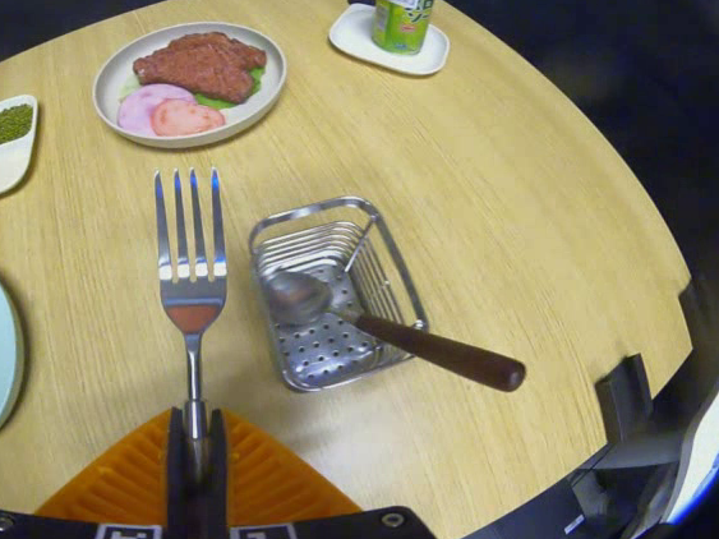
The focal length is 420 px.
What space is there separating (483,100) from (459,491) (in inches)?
16.63

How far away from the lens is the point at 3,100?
0.353 metres

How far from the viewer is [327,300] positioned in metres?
0.290

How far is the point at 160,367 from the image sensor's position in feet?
0.865

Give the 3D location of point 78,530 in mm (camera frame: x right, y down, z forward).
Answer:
(-46, 61, 53)

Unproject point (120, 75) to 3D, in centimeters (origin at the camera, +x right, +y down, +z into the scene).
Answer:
(-24.0, -24.5, 35.2)

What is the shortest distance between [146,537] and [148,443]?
0.053 metres

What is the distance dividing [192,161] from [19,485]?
35.7cm

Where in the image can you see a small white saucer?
(422, 63)

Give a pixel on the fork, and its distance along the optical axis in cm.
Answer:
(192, 303), 14.1 cm

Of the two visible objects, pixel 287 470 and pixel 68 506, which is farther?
pixel 287 470

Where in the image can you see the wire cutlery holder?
[337, 294]

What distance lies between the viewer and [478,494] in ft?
0.885

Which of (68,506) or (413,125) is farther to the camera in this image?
(413,125)

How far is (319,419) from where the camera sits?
273 millimetres

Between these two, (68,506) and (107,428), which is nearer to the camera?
(68,506)

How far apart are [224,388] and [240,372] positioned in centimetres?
1.8

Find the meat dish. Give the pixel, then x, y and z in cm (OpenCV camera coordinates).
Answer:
(193, 78), at (-14.7, -21.5, 34.3)

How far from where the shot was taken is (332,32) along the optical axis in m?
0.425

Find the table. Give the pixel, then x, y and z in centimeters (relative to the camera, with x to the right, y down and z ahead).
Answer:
(520, 190), at (16.2, -7.9, 37.9)

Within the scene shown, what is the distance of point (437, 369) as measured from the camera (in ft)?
0.987

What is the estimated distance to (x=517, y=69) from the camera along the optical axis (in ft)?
1.532
